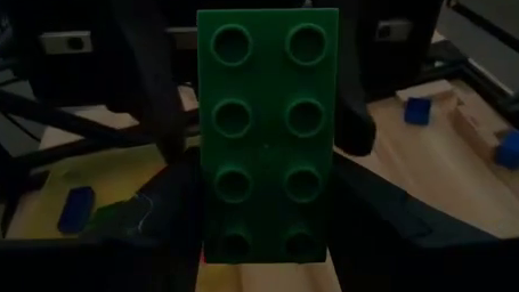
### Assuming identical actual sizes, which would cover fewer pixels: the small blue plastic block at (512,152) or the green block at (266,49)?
the small blue plastic block

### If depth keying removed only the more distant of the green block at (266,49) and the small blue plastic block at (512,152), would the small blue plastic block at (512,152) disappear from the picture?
yes

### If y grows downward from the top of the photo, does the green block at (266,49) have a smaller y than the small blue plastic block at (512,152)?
yes

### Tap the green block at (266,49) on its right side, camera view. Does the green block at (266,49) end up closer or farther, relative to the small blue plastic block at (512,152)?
farther

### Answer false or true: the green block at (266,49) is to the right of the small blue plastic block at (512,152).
false

